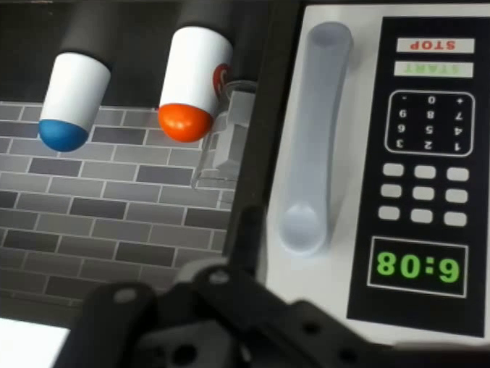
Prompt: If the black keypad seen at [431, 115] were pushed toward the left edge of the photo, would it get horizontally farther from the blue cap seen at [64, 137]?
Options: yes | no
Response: no

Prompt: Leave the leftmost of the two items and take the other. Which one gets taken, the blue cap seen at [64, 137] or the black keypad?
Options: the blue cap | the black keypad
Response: the black keypad

